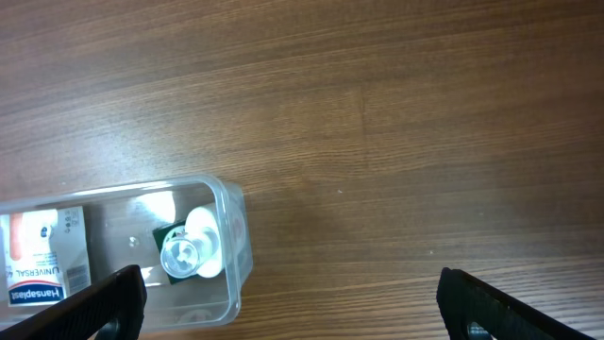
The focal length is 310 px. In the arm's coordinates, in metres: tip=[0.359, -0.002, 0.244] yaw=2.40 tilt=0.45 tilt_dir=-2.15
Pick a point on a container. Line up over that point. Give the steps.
Container: at (130, 209)
Spot straight below the gripper: (317, 203)
Gap right in the picture: about -0.230 m
Gap up in the picture: about -0.011 m
Picture right, in the arm's axes = (cos(yaw), sin(yaw)) = (cos(2.40), sin(2.40)) = (-0.737, 0.675)
Picture up, in the arm's axes = (-sin(yaw), cos(yaw)) = (-0.675, -0.737)
Move = gap right * picture right + gap up * picture up = -0.230 * (-0.737, 0.675) + (-0.011) * (-0.675, -0.737) = (0.177, -0.147) m
Goal = tip + move = (0.359, -0.002) + (0.177, -0.147) = (0.536, -0.149) m
Length of the move = sqrt(0.177^2 + (-0.147)^2) = 0.230 m
Lined up before the move (within 0.02 m)? 0.230 >= 0.02, so no
